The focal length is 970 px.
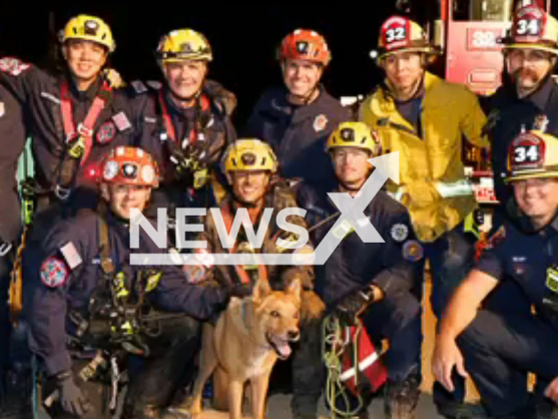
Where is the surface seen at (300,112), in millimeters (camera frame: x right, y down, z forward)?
(167, -770, 7771)

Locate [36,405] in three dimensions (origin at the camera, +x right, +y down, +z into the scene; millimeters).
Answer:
(-1645, 1329, 6570)

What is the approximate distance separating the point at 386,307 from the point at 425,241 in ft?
2.40

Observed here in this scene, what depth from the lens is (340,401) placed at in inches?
273

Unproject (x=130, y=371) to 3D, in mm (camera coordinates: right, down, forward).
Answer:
(-1054, 1150, 6897)

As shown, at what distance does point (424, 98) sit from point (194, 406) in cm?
287

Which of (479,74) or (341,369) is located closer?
(341,369)

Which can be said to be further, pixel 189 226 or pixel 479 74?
pixel 479 74

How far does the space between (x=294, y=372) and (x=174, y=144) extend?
6.35 feet

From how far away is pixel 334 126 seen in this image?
7762 millimetres

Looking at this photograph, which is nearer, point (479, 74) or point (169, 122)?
point (169, 122)

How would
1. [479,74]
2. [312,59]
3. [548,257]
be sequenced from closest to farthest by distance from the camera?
[548,257], [312,59], [479,74]

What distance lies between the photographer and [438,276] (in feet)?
23.6

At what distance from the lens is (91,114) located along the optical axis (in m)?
7.29

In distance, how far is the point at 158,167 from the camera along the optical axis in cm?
738

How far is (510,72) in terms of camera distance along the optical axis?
732cm

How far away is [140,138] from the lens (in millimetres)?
7438

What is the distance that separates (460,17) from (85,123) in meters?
8.55

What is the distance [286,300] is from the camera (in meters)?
6.31

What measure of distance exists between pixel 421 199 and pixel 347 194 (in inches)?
24.8

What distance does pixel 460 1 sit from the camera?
14.4m

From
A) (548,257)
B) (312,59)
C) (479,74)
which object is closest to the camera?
(548,257)

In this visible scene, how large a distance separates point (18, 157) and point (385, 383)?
10.3 feet
